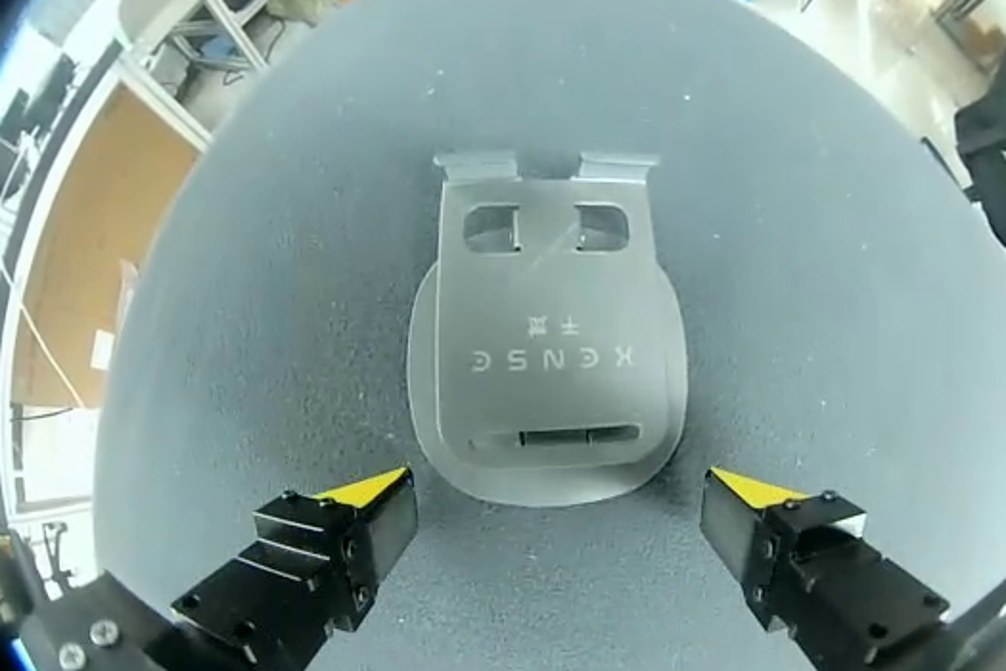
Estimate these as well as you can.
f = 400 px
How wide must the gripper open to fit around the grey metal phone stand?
0.086 meters
